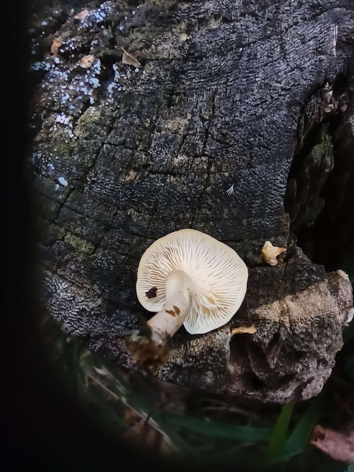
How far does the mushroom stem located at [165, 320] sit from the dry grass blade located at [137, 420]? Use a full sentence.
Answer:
The estimated distance from the mushroom stem located at [165, 320] to the dry grass blade located at [137, 420] is 0.114 metres.
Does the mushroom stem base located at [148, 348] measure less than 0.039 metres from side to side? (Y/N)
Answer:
Y.
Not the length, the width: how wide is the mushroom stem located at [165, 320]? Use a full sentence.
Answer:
In reality, the mushroom stem located at [165, 320] is 0.011 metres wide.
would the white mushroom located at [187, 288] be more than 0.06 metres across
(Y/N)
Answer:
N.
